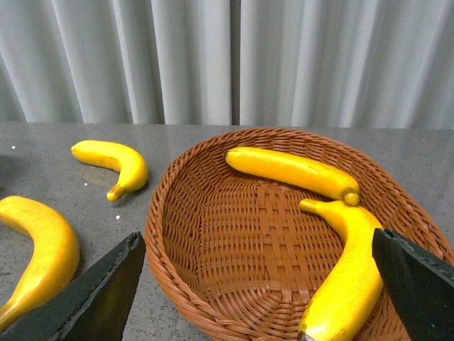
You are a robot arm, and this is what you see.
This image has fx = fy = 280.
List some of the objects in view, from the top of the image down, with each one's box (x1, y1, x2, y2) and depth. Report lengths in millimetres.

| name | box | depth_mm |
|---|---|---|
| brown wicker basket | [145, 129, 454, 341] | 293 |
| yellow banana | [71, 140, 148, 202] | 409 |
| yellow banana | [226, 146, 360, 206] | 353 |
| yellow banana | [0, 196, 79, 331] | 253 |
| yellow banana | [298, 199, 383, 341] | 194 |

